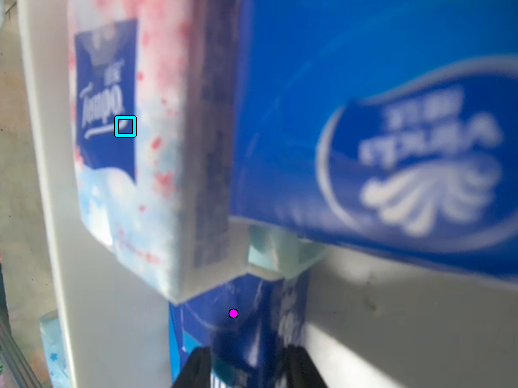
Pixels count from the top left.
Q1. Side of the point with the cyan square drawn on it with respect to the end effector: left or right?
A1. left

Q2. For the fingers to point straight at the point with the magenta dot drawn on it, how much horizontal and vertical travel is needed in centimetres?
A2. 0.1 left, 2.1 up

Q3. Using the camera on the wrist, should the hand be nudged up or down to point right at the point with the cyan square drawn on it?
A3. up

